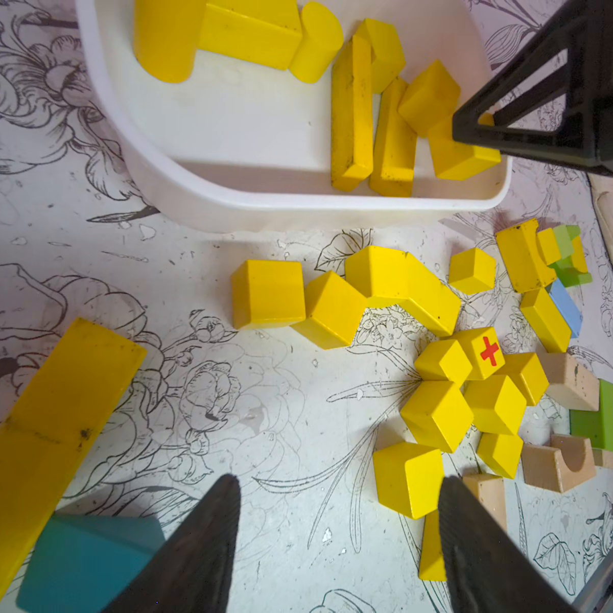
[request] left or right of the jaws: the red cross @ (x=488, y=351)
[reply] right
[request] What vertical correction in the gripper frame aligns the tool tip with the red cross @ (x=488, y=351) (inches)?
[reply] down 2
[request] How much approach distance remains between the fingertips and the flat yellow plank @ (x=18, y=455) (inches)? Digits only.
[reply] 1
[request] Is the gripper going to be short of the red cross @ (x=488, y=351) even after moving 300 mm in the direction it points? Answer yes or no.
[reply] no
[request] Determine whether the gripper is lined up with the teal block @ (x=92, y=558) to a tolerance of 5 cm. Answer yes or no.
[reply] no
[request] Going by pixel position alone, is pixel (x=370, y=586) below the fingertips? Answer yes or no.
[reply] yes
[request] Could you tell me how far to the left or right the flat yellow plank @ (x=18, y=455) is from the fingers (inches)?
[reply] left 5
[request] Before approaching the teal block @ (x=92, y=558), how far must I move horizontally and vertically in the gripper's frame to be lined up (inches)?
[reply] left 4 / down 2
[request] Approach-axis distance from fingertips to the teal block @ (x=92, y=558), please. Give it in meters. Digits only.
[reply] 0.01
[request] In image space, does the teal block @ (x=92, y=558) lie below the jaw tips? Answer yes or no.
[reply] yes
